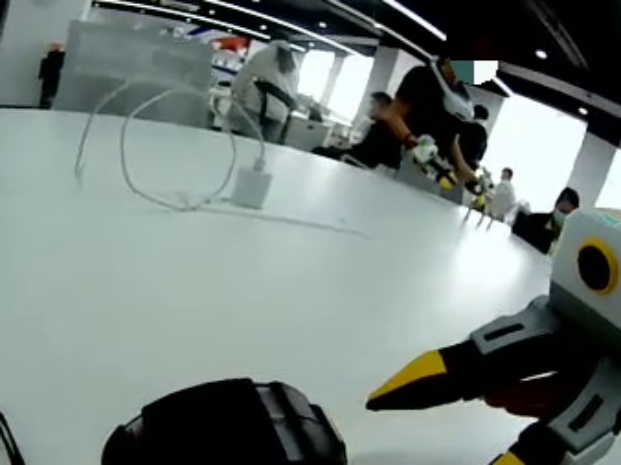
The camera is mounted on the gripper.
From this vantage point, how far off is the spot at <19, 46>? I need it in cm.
Approximately 347.1 centimetres.
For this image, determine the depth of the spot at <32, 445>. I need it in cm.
Close to 12.8 centimetres.
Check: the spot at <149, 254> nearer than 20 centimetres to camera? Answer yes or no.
No
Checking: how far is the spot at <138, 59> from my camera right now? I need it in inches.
39.7 inches from the camera.
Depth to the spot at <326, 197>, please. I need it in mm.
I'd estimate 768 millimetres.
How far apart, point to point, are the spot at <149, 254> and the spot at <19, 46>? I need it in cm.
Best guess: 520.7 centimetres.
